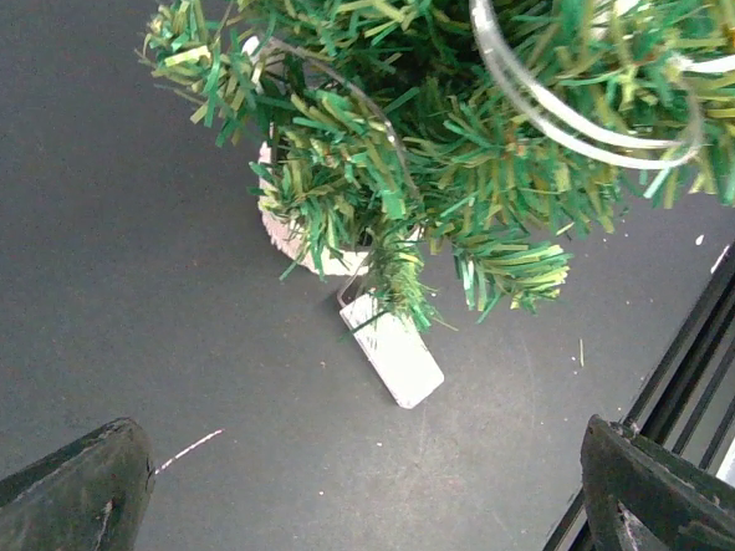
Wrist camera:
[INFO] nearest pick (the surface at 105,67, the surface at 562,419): surface at 105,67
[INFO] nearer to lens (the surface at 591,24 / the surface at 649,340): surface at 591,24
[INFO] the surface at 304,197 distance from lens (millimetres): 132
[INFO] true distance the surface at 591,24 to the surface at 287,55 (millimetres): 99
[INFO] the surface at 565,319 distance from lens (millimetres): 387
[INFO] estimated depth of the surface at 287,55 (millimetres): 161
